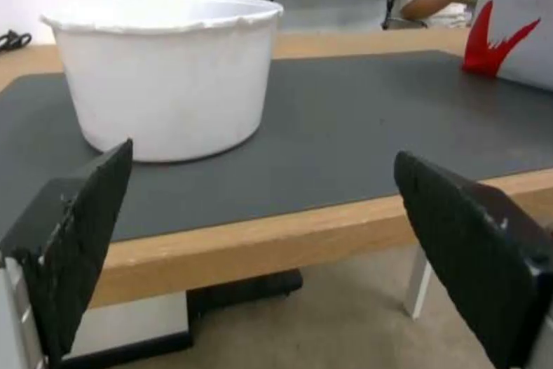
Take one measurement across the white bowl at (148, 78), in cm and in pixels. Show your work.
True span: about 18.5 cm
Endpoints: (66, 78), (267, 78)
Span in the image = 267 - 66 = 201 px
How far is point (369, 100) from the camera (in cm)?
46.4
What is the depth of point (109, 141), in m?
0.306
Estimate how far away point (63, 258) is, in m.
0.085
